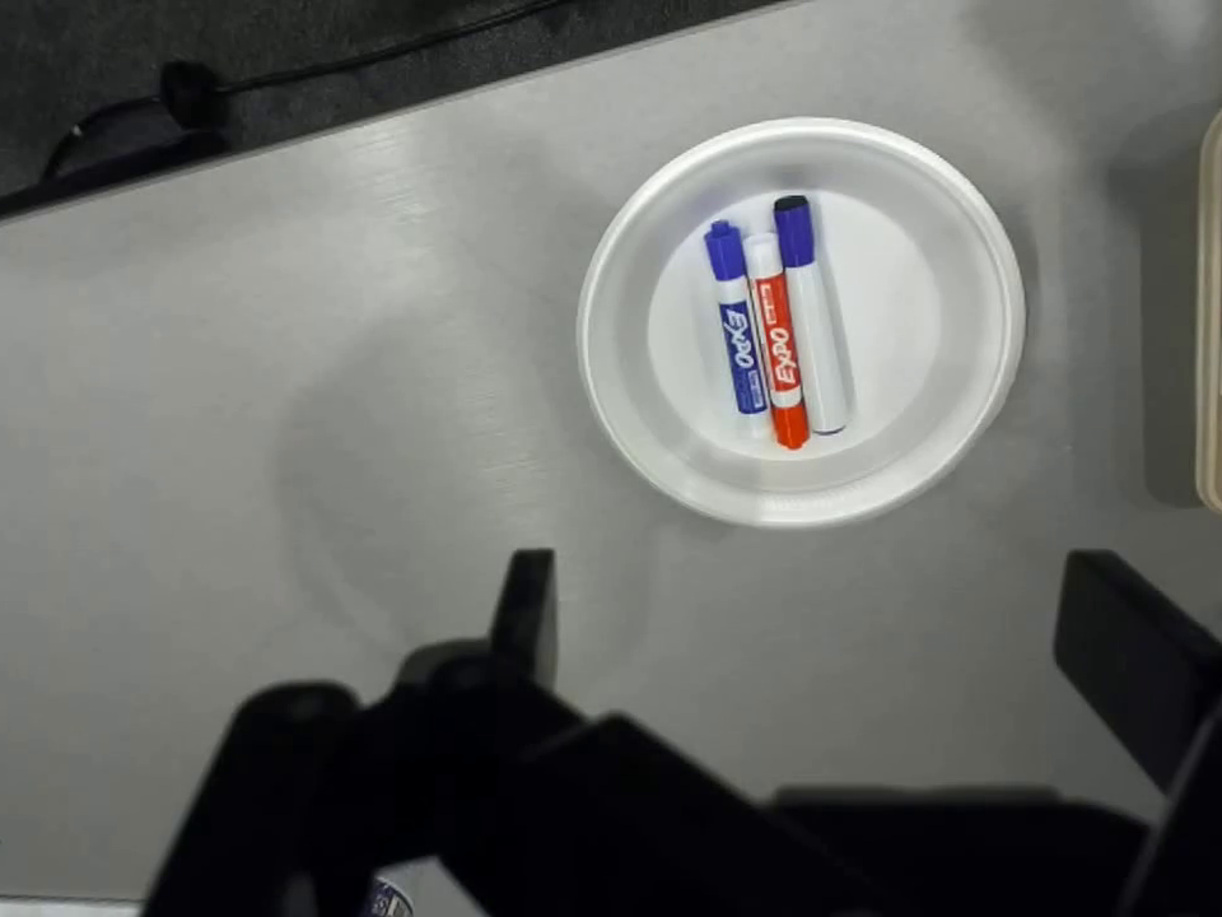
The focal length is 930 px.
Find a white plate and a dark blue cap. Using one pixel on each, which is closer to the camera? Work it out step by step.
White plate: at (803, 506), depth ≈ 53.4 cm
Dark blue cap: at (797, 238), depth ≈ 45.6 cm
Depths: 45.6 < 53.4
Closer: dark blue cap
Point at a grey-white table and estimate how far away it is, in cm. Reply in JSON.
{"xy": [124, 445], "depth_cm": 57.2}
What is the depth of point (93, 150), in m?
1.245
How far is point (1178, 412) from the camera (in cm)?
50.8
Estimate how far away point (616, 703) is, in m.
0.651
